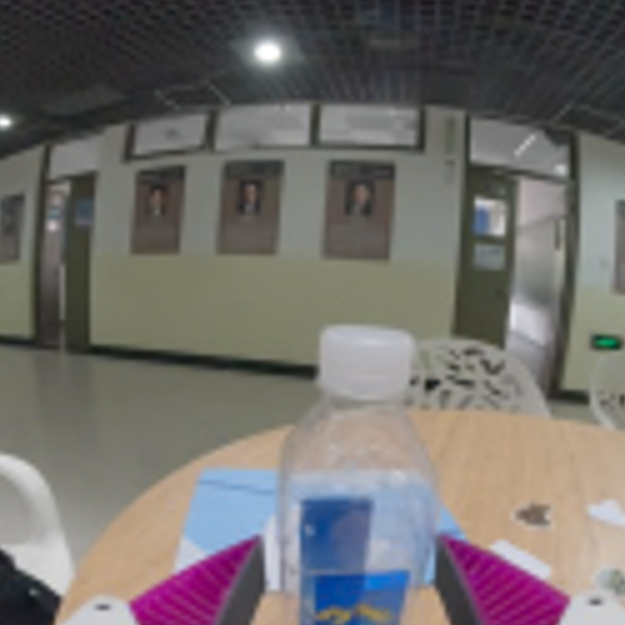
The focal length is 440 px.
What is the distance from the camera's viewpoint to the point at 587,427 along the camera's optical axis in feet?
2.263

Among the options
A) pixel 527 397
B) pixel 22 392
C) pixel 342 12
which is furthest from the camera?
pixel 22 392

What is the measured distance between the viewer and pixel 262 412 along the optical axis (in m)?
3.275

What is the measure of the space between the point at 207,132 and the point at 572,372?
4422 mm

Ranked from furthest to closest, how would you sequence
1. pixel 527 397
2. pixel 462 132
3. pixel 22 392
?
pixel 462 132 > pixel 22 392 > pixel 527 397

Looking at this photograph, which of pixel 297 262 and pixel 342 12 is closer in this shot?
pixel 342 12

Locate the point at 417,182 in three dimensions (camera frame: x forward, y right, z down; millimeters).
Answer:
(3871, 942, -1231)

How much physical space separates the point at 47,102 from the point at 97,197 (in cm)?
145.2

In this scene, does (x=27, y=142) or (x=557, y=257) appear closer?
(x=557, y=257)

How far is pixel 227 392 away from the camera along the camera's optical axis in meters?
3.735

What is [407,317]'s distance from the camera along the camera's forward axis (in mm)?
4008

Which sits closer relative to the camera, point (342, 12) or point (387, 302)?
point (342, 12)

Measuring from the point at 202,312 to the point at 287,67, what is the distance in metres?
2.465

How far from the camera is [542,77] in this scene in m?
2.592

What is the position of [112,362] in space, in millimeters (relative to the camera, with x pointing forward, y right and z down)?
(4558, -2263, 489)

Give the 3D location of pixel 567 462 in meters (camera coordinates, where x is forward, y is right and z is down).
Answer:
(0.532, 0.370, 0.208)

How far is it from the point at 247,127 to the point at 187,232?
3.953ft

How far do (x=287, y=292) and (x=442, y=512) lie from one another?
12.447 feet

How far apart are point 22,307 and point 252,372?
324.1cm

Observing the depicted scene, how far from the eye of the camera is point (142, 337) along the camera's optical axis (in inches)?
176.12

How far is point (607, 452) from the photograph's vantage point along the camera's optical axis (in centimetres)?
56.8

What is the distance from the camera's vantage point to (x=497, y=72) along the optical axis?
271.2cm

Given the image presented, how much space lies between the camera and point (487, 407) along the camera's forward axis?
1231mm
